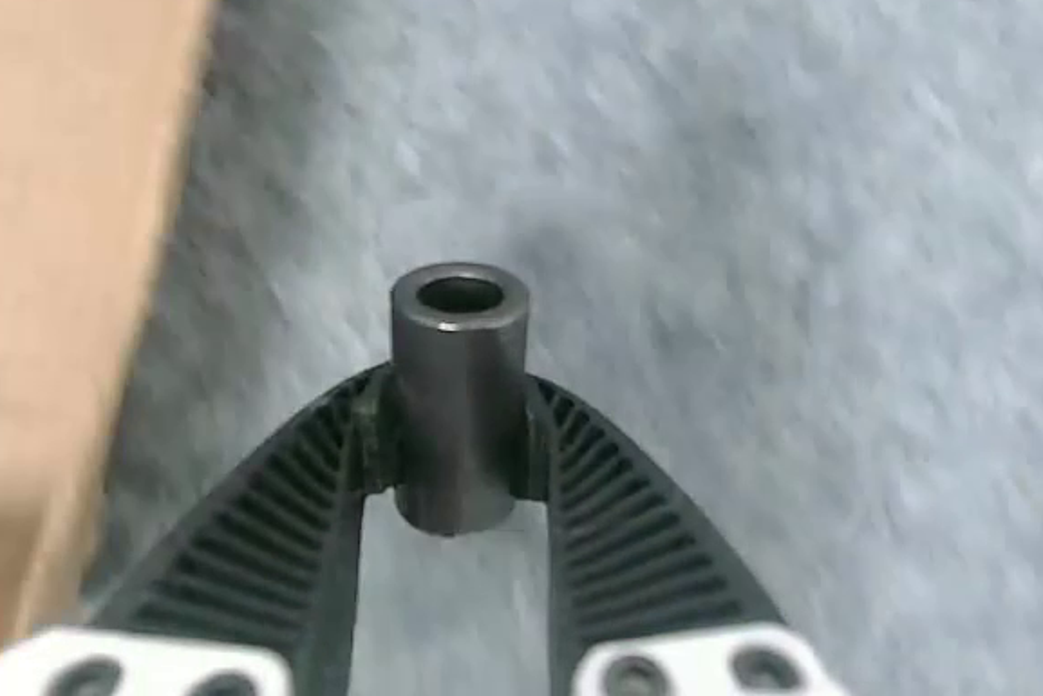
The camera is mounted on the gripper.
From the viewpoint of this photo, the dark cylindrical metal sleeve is 10 cm away.
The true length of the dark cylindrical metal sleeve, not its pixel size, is 4 cm.
